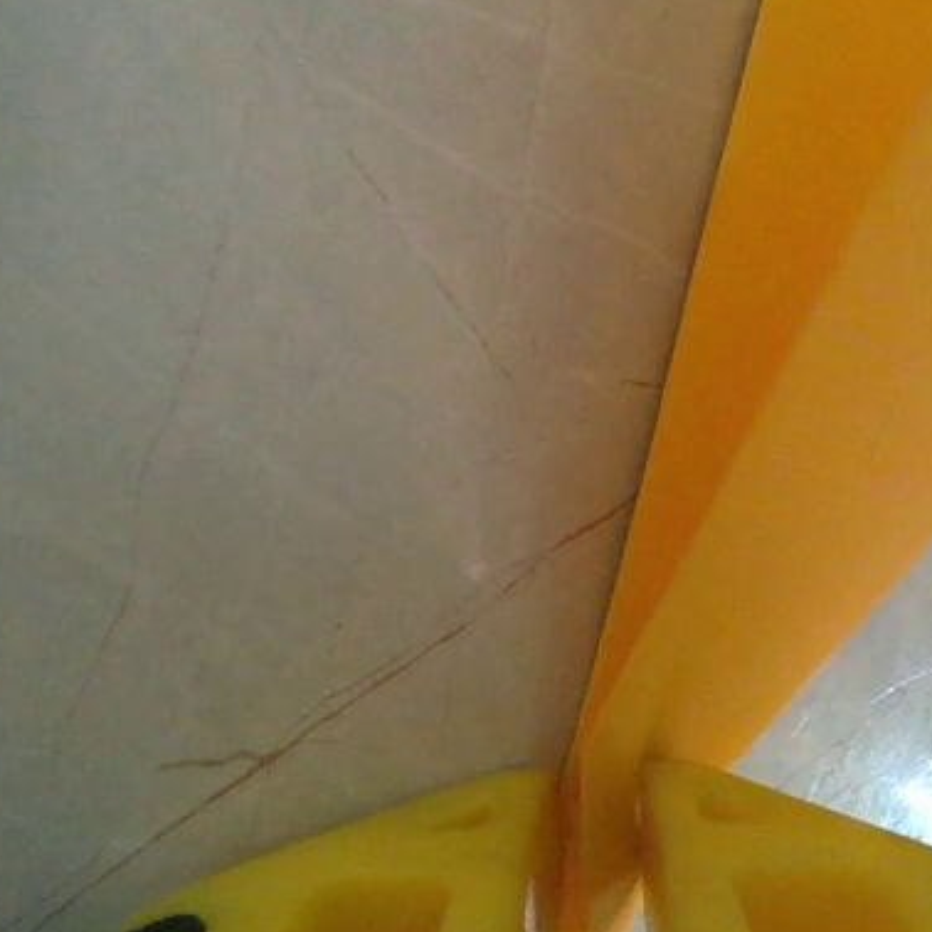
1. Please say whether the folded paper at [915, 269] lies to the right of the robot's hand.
yes
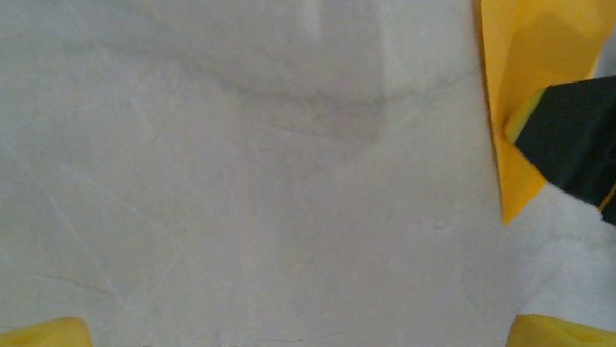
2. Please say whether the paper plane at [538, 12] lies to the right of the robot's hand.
yes
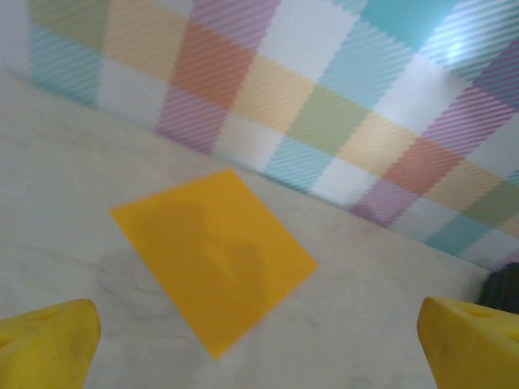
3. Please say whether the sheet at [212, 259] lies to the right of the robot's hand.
no
